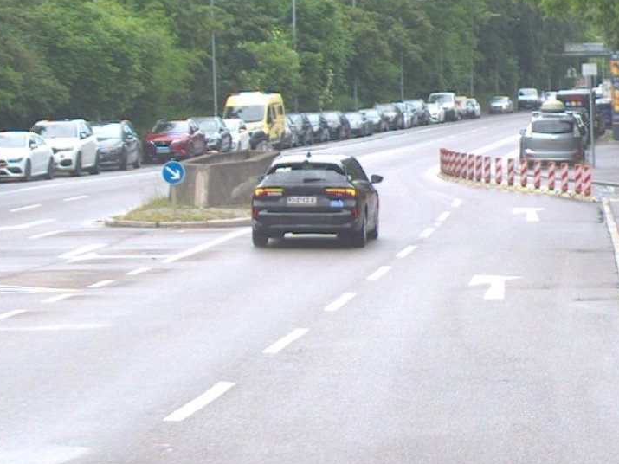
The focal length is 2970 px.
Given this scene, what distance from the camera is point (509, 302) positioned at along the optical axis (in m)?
31.7

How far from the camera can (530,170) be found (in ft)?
232

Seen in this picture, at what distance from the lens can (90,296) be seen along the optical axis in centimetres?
3303

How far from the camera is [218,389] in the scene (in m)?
21.7

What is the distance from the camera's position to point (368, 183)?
45.0 m

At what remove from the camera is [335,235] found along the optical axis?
147 feet
